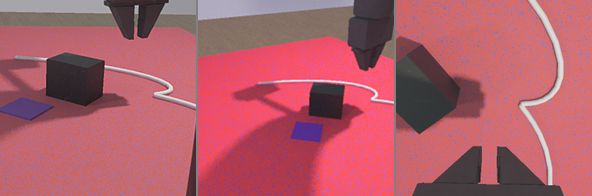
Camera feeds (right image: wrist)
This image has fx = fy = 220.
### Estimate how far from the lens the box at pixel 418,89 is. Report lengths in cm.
19.7 cm

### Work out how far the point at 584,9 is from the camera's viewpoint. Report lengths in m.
0.230 m

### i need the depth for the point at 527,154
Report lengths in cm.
30.2 cm

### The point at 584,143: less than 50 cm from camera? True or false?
true

